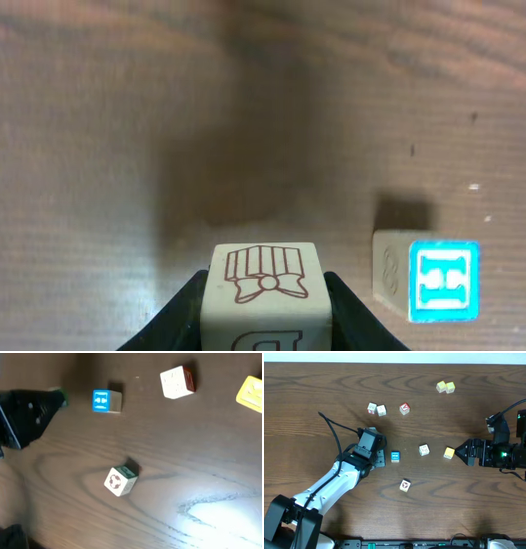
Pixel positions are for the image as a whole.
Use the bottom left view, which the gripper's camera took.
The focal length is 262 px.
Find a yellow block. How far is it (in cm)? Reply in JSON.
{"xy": [256, 393], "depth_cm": 26.7}
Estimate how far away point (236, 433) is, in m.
0.309
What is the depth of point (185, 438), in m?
0.340
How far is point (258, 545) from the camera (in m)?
0.303
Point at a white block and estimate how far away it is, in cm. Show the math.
Position in the image: (177, 382)
Opposite edges: (162, 387), (193, 377)
Span in the image = √((193 - 162)² + (387 - 377)²) = 33 px
True span ≈ 4.1 cm
Depth = focal length · true span / span in the image = 262 · 4.1 / 33 = 32.6 cm
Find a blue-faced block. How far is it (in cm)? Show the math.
Position in the image: (107, 401)
Opposite edges: (92, 401), (122, 401)
Span in the image = 122 - 92 = 30 px
True span ≈ 4.4 cm
Depth = focal length · true span / span in the image = 262 · 4.4 / 30 = 38.4 cm
